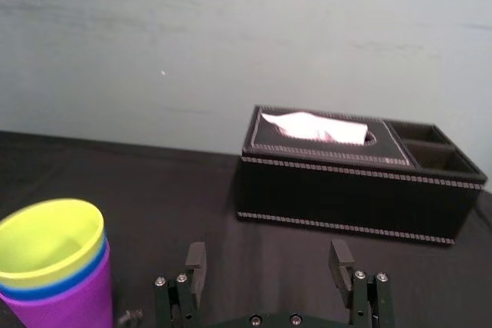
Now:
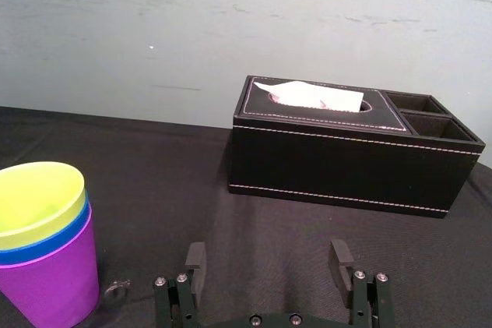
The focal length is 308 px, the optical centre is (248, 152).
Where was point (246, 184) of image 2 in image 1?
[253, 212]
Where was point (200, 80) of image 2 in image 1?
[209, 103]
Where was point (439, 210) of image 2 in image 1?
[445, 241]
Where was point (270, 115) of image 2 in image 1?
[277, 149]
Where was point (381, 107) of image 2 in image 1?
[385, 138]
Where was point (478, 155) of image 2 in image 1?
[480, 189]
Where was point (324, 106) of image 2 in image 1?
[329, 138]
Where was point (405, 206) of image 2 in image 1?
[411, 236]
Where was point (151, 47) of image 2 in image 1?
[163, 73]
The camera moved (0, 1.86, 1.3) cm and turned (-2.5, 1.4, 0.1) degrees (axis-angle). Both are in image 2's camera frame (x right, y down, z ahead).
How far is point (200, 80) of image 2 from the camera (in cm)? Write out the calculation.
In image 1: (209, 103)
Lens distortion: small
Corrected for the turn = (209, 103) rotated by (2.5, -1.4, -0.1) degrees = (201, 89)
Shift in y = 89 - 80 = 9 px, too small to triangulate
Depth ~ 71.1 cm
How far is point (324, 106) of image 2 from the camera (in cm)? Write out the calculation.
In image 1: (329, 138)
Lens distortion: small
Corrected for the turn = (329, 138) rotated by (2.5, -1.4, -0.1) degrees = (321, 124)
Shift in y = 124 - 106 = 18 px
Pixels from centre = 124 - 152 = -28 px
Depth = (focal length * move down - pixels from centre * move ahead) / shift = (308 * 1.86 - (-28) * 1.3) / 18 = (572.88 - (-36.4)) / 18 = 609.28 / 18 = 33.8 cm
